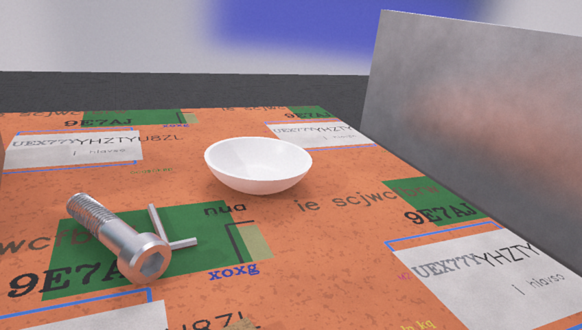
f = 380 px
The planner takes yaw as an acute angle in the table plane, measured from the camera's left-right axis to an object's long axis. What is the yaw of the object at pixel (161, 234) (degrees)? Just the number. 61
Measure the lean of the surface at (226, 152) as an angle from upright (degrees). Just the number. 32
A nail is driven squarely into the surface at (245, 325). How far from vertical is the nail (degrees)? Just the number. 0
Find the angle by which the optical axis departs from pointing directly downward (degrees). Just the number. 65
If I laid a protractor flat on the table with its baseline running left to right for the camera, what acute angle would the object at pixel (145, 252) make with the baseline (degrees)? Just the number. 39
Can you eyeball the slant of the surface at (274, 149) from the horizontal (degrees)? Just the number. 59
